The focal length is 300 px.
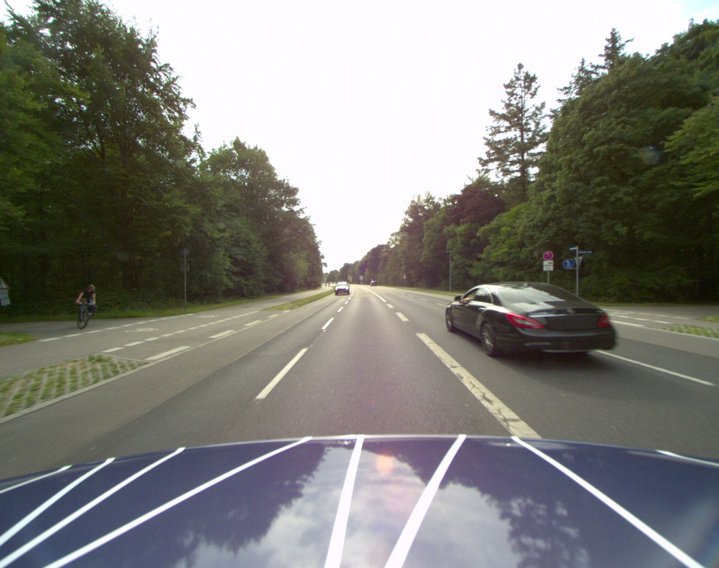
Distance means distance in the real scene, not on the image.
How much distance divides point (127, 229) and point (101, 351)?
19.3m

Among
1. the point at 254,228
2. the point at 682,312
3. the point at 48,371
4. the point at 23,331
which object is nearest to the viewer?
the point at 48,371

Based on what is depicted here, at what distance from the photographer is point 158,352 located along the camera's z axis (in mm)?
7964

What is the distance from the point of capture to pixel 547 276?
22705 mm

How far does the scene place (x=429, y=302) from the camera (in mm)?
21919

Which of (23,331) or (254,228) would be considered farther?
(254,228)

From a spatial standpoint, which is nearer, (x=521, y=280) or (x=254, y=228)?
(x=521, y=280)

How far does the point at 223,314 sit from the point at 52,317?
801 centimetres

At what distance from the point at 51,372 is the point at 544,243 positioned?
80.9ft

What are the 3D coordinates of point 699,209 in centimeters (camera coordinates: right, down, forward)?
(2205, -483, 1929)

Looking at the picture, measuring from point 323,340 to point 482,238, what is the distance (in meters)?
27.3

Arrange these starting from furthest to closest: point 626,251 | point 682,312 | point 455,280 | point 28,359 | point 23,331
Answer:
1. point 455,280
2. point 626,251
3. point 682,312
4. point 23,331
5. point 28,359

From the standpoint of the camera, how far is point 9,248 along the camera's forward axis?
1500cm

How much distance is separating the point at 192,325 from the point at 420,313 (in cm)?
1011

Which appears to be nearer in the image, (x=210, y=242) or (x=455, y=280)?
(x=210, y=242)

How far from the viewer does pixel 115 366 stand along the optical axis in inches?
259

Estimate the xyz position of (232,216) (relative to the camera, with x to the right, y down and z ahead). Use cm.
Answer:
(-1297, -681, 3065)

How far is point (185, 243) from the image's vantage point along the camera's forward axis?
20.9 metres

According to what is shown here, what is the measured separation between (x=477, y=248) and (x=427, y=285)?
25.8 m

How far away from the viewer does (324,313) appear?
15927 mm

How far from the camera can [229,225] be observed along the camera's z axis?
2767 cm

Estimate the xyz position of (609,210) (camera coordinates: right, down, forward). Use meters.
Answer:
(14.74, -4.28, 17.55)

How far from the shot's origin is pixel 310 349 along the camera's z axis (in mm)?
7567
